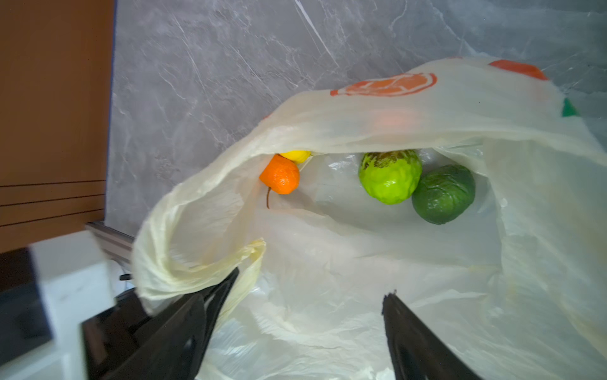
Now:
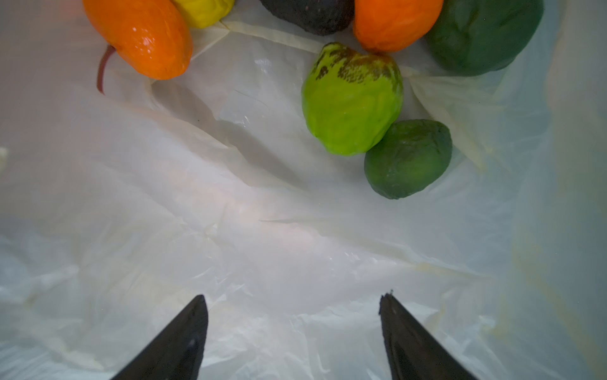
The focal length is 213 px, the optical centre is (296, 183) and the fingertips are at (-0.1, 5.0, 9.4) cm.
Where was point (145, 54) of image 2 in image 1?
[282, 186]
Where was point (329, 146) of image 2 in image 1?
[383, 201]
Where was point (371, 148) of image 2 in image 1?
[411, 194]
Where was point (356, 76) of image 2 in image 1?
[384, 164]
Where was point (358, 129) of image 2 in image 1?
[395, 188]
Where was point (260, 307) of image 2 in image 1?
[366, 308]
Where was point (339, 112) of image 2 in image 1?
[380, 183]
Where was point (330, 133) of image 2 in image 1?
[380, 194]
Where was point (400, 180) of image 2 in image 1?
[437, 211]
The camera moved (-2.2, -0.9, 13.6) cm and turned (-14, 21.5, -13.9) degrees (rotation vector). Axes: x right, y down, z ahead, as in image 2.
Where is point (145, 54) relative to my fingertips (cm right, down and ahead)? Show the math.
Match in image 1: (282, 186)
Lens distortion: small, but non-square pixels can throw off triangulation
Depth by eye ≈ 13.7 cm
Right of the camera ≈ -9.7 cm
Down from the camera ≈ -7.7 cm
From the fingertips = (right, down, depth) - fingertips = (-9.7, -7.7, 13.7) - (-0.1, 5.0, 9.4) = (-9.6, -12.7, 4.3) cm
Between the fingers? no
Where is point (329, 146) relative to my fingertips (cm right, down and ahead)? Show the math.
Match in image 1: (383, 201)
Lens distortion: small
Without the rotation = (383, 201) rotated by (14, -21.5, 13.9) degrees = (299, 159)
Parallax in x = 299 - 329 = -30 px
Pixels from centre = 299 - 296 = 3 px
Depth = (focal length * move right - pixels from centre * move ahead) / parallax = (213 * (-2.2) - 3 * 13.6) / (-30) = (-468.6 - 40.8) / (-30) = -509.4 / (-30) = 17.0 cm
Right of the camera ≈ 2.7 cm
Down from the camera ≈ -2.8 cm
From the fingertips = (right, down, depth) - fingertips = (2.7, -2.8, 17.0) - (-0.1, 5.0, 9.4) = (2.8, -7.8, 7.6) cm
Between the fingers? no
